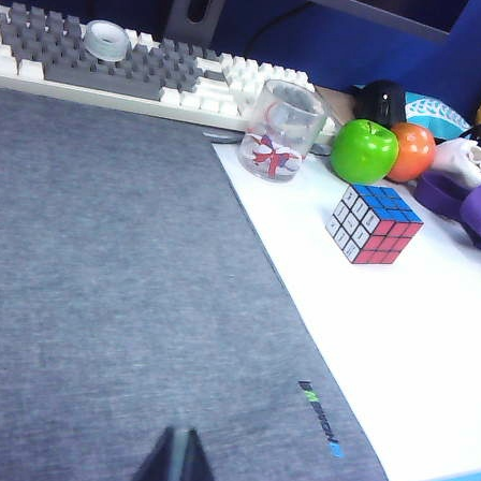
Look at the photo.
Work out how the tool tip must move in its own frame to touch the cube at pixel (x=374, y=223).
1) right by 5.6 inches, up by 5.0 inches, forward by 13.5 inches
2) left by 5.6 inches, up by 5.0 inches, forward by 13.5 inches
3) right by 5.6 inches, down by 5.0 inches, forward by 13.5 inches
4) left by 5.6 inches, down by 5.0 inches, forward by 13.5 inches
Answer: 3
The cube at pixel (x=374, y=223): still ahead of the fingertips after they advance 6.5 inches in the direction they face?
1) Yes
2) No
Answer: 1
